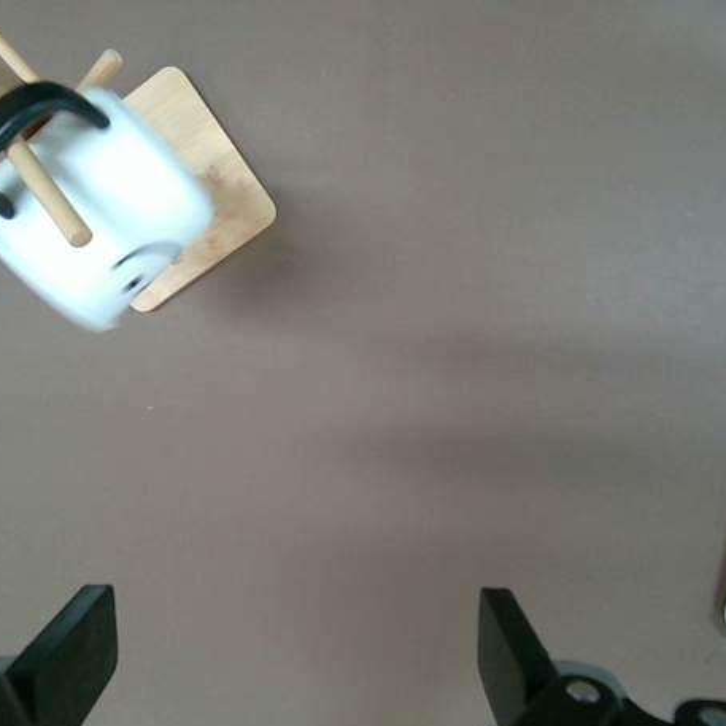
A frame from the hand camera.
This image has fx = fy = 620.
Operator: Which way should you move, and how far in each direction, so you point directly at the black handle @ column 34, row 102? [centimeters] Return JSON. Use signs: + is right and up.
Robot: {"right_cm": -11.3, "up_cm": 17.0}
